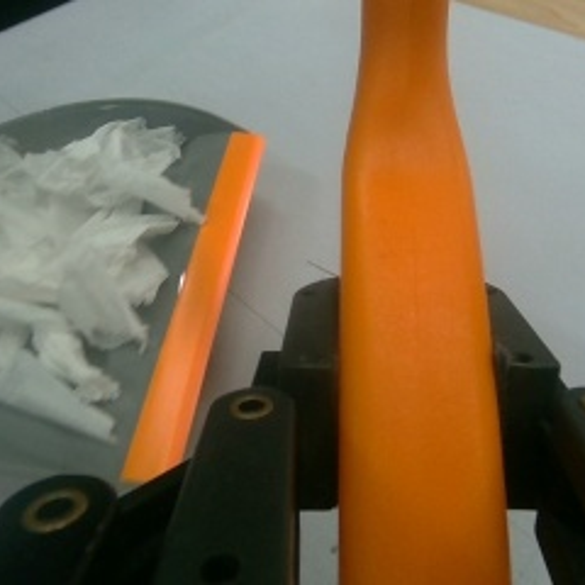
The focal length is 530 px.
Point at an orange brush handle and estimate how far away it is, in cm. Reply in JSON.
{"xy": [422, 498], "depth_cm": 7.1}
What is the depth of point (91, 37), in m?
0.42
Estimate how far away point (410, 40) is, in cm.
10.1
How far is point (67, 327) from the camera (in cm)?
20.1
